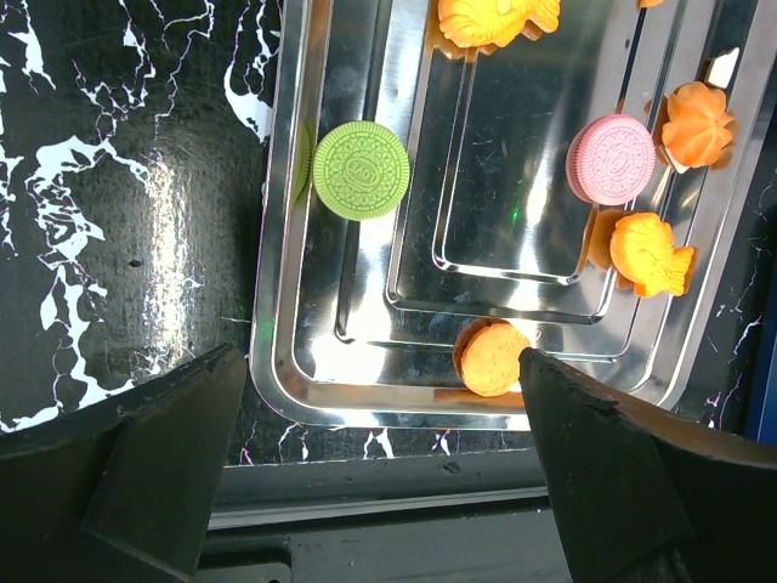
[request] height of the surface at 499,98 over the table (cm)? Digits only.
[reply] 0.0
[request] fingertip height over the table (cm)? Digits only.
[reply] 9.1
